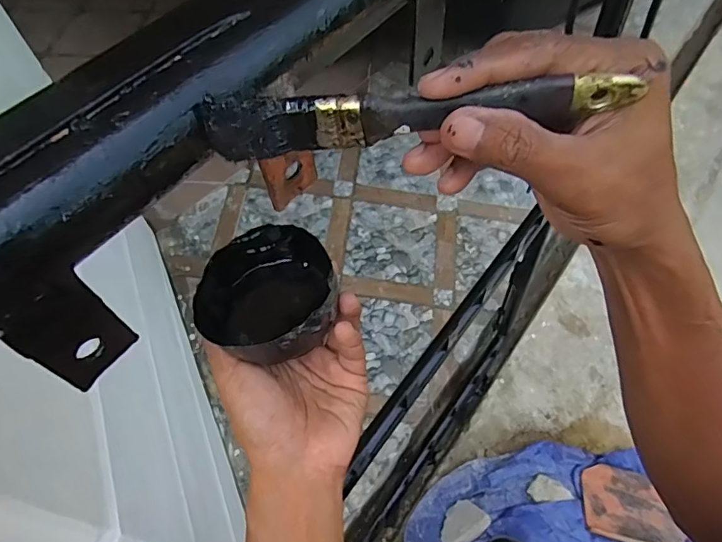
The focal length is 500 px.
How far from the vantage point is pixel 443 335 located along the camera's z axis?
2.926ft

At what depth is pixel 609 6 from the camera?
74.7 centimetres

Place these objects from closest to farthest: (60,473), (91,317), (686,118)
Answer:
1. (91,317)
2. (60,473)
3. (686,118)

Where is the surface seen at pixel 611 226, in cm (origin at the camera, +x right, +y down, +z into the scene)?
(10.3, -1.8, 20.3)

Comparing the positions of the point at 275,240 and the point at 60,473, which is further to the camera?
the point at 60,473

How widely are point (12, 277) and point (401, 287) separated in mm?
1485

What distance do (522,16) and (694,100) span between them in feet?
3.529

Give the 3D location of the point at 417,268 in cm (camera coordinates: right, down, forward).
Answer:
(19.1, -0.7, 167.8)

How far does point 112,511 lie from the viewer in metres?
0.652

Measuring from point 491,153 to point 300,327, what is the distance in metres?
0.140

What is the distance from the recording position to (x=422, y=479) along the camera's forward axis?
4.638ft

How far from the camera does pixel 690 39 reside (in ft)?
7.555

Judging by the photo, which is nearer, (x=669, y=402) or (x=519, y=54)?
(x=519, y=54)

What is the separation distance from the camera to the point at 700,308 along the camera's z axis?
0.241 metres

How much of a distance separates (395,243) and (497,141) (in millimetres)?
1523

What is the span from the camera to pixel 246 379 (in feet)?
0.968

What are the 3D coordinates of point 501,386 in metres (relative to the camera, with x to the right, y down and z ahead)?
(0.432, 0.354, 1.512)

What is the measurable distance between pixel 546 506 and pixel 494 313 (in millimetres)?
567

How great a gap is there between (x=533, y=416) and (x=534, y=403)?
39mm

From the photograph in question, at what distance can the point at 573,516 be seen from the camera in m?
1.284

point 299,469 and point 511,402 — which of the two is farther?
point 511,402

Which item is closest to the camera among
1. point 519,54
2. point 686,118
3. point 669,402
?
point 519,54

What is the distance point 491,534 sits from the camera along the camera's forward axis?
49.77 inches
